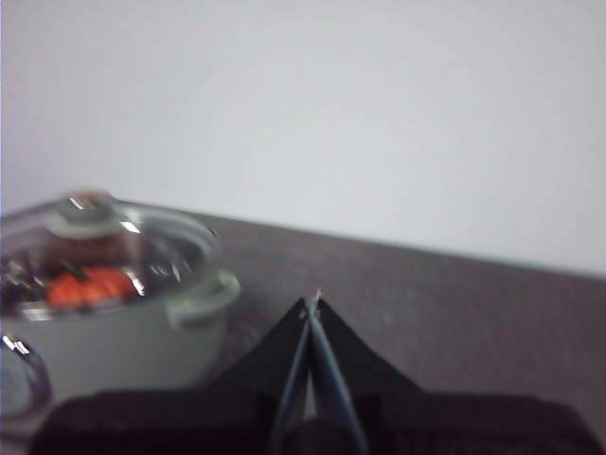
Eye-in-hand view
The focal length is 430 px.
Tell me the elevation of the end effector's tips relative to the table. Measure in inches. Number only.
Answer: 9.5
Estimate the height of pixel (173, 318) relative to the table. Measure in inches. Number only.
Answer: 4.5
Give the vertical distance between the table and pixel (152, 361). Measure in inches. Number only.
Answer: 3.1
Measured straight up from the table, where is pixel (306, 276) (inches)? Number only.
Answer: 0.0
